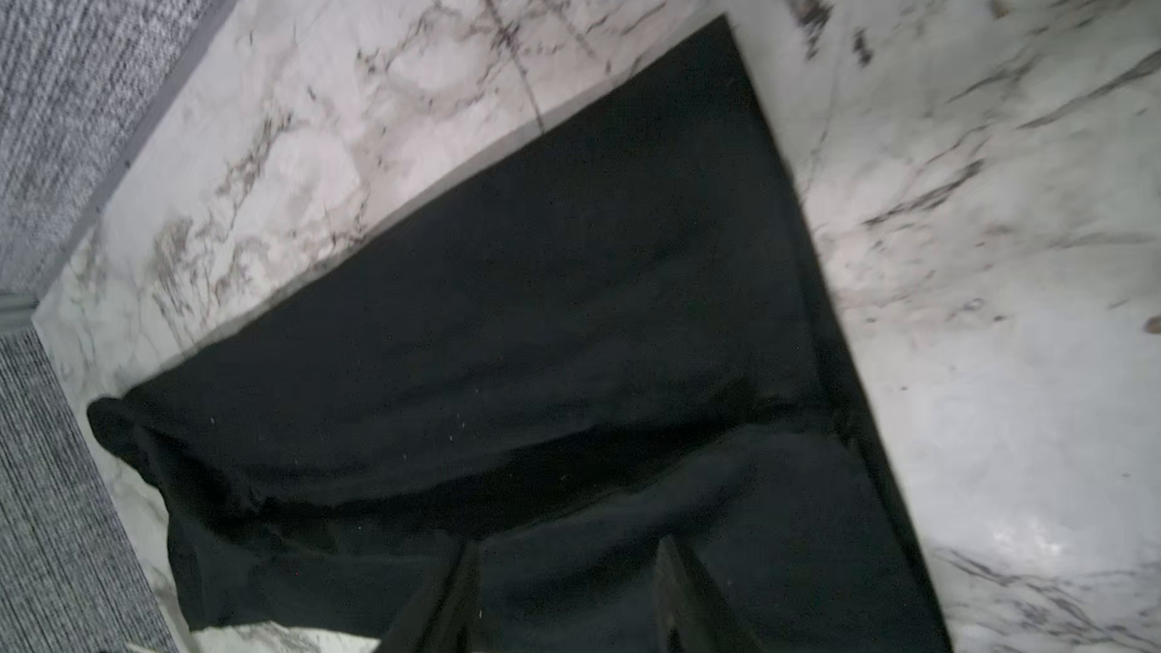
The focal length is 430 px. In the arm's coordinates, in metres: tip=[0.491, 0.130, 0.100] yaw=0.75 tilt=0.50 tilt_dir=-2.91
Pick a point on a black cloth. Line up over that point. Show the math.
Black cloth: at (566, 377)
Spot straight below the gripper: (669, 410)
Gap right in the picture ≈ -0.047 m
Gap up in the picture ≈ 0.007 m
Picture right, in the arm's axes = (cos(yaw), sin(yaw)) = (cos(0.75), sin(0.75)) = (0.732, 0.682)
Picture up, in the arm's axes = (-sin(yaw), cos(yaw)) = (-0.682, 0.732)
Move = gap right × picture right + gap up × picture up = -0.047 × (0.732, 0.682) + 0.007 × (-0.682, 0.732) = (-0.039, -0.027) m
Goal = tip + move = (0.491, 0.130) + (-0.039, -0.027) = (0.452, 0.103) m
Distance to move = √((-0.039)² + (-0.027)²) = 0.047 m
Lined up to begin with (within 0.02 m)? 0.047 ≥ 0.02, so no
